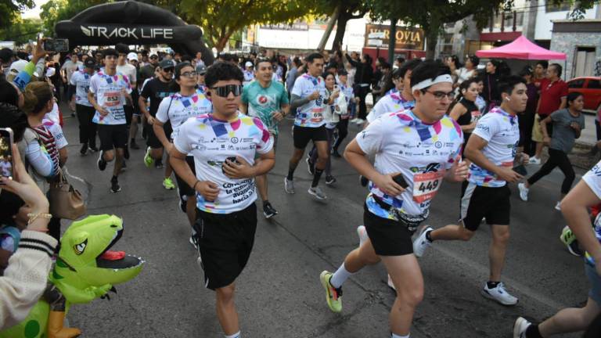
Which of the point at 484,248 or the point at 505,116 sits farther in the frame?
the point at 484,248

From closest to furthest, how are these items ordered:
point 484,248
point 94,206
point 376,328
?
1. point 376,328
2. point 484,248
3. point 94,206

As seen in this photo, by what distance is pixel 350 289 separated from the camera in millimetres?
4367

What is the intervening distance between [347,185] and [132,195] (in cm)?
330

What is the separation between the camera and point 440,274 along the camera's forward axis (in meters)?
4.79

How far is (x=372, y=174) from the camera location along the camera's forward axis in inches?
125

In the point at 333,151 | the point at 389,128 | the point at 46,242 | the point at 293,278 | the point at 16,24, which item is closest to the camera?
the point at 46,242

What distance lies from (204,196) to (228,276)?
53 centimetres

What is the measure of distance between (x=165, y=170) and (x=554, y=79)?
7757mm

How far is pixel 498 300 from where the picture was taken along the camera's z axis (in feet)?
13.9

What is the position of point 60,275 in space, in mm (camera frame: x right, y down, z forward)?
(-1161, 513, 2398)

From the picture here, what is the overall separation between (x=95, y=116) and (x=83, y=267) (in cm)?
569

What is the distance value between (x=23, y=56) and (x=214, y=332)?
37.3ft

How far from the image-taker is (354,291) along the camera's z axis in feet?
14.2

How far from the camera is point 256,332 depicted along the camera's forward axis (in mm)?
3656

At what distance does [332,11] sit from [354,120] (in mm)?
8083

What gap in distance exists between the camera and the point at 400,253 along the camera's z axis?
10.1ft

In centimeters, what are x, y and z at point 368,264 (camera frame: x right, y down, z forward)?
(52, 72, 373)

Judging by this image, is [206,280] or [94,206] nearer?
[206,280]

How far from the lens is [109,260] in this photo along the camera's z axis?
2533 millimetres

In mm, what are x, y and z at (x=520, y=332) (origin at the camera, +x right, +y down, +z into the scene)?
(1523, 1128, 3426)

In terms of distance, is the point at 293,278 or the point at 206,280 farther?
the point at 293,278

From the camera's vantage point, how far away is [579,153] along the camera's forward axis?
11.2m
